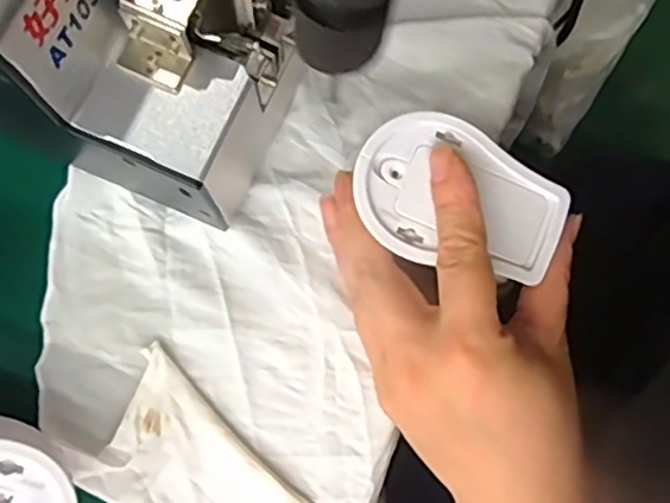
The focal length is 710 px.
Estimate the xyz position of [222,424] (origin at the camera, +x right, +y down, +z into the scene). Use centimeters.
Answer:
(-5.1, 7.8, 32.1)

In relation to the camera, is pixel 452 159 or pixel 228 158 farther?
pixel 228 158

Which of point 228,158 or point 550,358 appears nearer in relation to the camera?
point 550,358

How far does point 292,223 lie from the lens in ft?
1.13

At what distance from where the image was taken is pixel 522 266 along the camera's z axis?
0.975 feet

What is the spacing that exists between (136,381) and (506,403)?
16.8 centimetres

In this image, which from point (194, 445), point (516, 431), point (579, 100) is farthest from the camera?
point (579, 100)

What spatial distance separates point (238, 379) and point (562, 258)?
154 millimetres

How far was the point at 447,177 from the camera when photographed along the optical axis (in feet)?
0.94

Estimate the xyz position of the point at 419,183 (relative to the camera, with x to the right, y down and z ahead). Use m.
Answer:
(0.035, -0.028, 0.297)

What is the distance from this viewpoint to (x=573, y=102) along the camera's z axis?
3.291ft

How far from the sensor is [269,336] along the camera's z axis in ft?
1.10

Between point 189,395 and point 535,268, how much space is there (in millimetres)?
161

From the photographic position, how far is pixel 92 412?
1.069 feet

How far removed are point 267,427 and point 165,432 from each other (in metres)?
0.05

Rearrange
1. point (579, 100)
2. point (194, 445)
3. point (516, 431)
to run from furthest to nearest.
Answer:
point (579, 100)
point (194, 445)
point (516, 431)

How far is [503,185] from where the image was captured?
301 mm

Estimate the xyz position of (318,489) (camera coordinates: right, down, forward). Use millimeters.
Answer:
(-7, 107, 321)

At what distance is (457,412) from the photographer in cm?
26.9

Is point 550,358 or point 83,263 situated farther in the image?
point 83,263

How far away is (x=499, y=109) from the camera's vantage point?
0.36 m

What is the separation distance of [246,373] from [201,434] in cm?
3.4

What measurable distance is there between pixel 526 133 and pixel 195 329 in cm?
84.1
